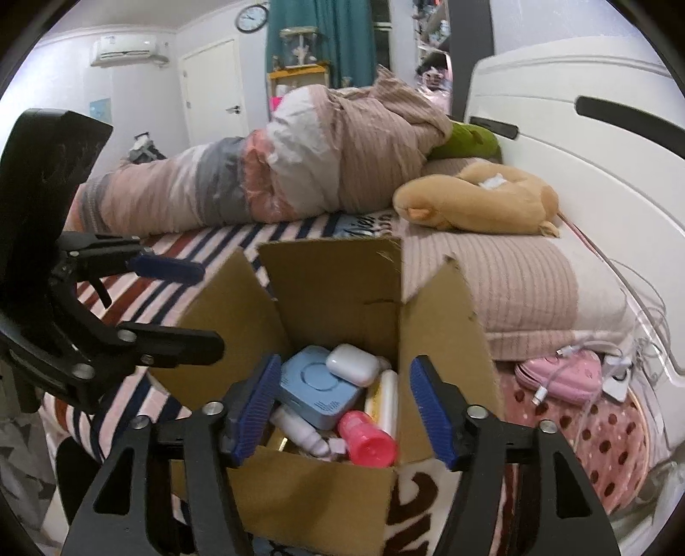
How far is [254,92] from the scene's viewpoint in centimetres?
230.9

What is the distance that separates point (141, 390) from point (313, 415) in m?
0.277

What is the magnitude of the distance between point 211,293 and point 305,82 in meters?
2.948

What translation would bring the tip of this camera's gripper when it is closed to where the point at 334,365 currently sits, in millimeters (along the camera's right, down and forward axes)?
(-9, 39, 137)

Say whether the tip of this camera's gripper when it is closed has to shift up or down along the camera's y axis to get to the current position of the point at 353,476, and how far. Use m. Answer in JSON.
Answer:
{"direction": "down", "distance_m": 0.069}

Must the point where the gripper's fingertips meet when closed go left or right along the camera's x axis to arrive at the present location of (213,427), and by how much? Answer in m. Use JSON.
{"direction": "left", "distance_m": 0.042}

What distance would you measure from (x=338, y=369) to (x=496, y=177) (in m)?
0.495

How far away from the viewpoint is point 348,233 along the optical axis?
2.019ft

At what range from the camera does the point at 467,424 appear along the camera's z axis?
0.064 m

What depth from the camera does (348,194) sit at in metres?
0.621

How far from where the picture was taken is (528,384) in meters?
0.249

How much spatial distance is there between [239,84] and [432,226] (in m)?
3.255

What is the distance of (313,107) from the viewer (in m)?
0.487

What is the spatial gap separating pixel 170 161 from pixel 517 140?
1.097m

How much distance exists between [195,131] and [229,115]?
0.561 metres

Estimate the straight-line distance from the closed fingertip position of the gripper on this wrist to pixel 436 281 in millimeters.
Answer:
113

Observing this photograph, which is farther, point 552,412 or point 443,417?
point 552,412

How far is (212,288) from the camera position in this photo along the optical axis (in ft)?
0.641

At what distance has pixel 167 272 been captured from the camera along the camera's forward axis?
161 millimetres

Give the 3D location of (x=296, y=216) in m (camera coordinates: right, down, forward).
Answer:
(-0.119, -0.198, 0.667)

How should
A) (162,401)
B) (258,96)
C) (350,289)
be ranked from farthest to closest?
(258,96), (162,401), (350,289)

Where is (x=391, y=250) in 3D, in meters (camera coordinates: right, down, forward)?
(0.041, -0.034, 0.210)

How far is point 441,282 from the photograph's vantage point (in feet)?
0.633

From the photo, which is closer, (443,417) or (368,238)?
(443,417)

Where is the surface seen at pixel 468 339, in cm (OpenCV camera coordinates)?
(7.3, 2.8, 13.9)

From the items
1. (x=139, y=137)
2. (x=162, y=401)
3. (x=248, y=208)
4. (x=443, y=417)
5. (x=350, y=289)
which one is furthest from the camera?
(x=139, y=137)

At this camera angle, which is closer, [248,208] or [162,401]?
[162,401]
